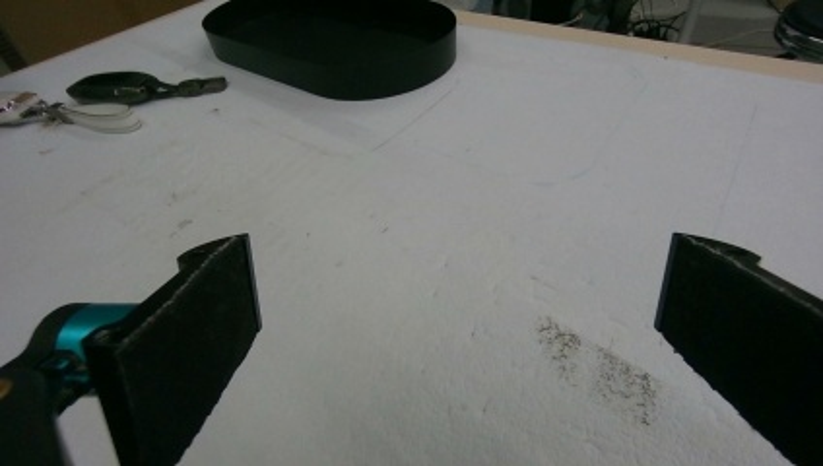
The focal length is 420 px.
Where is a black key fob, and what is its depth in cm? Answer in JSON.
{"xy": [107, 88], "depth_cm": 37.8}
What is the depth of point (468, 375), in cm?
17.3
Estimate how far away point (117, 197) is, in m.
0.29
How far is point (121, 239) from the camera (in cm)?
25.5
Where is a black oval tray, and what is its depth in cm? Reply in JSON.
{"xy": [330, 37], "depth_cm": 45.1}
